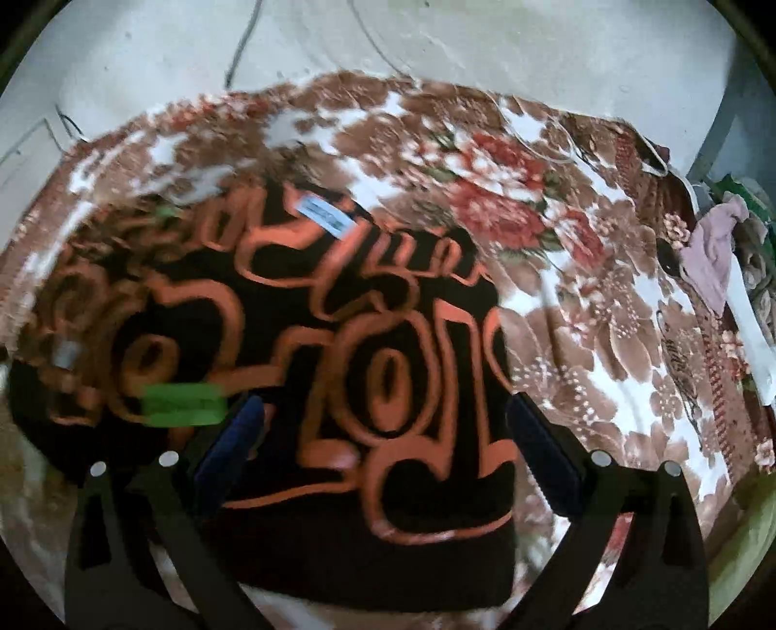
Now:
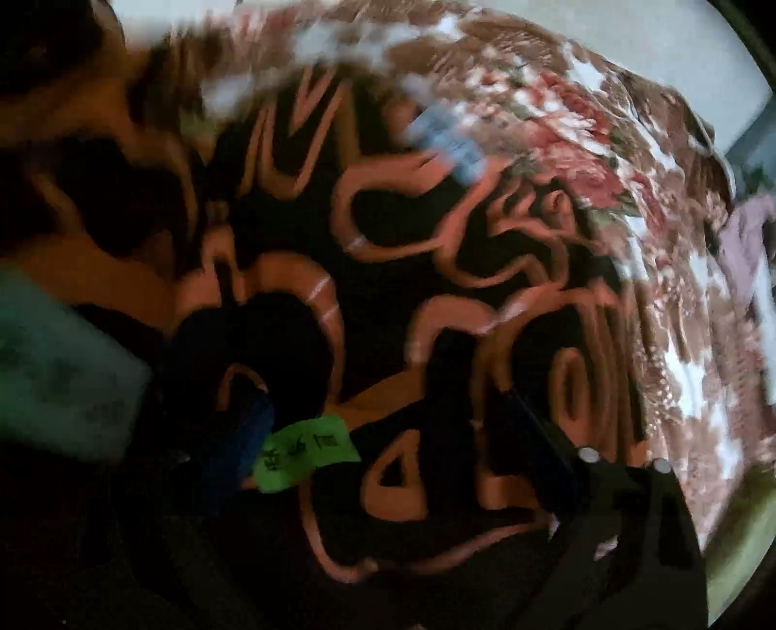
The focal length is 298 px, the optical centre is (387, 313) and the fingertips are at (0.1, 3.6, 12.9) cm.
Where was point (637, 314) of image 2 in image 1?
[544, 337]
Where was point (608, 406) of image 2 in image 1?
[434, 399]
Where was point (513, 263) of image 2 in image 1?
[362, 296]
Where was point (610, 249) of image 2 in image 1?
[497, 281]
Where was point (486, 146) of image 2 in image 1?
[400, 212]
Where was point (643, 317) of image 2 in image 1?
[554, 339]
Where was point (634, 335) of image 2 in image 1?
[538, 356]
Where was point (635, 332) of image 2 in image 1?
[540, 354]
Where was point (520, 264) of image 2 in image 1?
[372, 296]
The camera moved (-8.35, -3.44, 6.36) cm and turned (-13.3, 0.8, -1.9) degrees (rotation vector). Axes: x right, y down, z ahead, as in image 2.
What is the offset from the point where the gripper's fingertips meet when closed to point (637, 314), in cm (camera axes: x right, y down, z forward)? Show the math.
In image 1: (544, 337)
Lens distortion: too large to triangulate
Depth ≈ 21.5 cm
Right of the camera ≈ 24.3 cm
Down from the camera ≈ 0.1 cm
Offset = (right, down, depth) − fingertips = (24.3, 0.1, 21.5) − (0.1, 3.6, 12.9) = (24.2, -3.5, 8.6) cm
Is that point where the fingertips would close? no
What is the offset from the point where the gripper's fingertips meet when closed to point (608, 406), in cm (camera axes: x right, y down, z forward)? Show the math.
In image 1: (434, 399)
Lens distortion: too large to triangulate
Depth ≈ 12.3 cm
Right of the camera ≈ 11.9 cm
Down from the camera ≈ 5.1 cm
Offset = (right, down, depth) − fingertips = (11.9, 5.1, 12.3) − (0.1, 3.6, 12.9) = (11.8, 1.5, -0.6) cm
Is that point where the fingertips would close? no
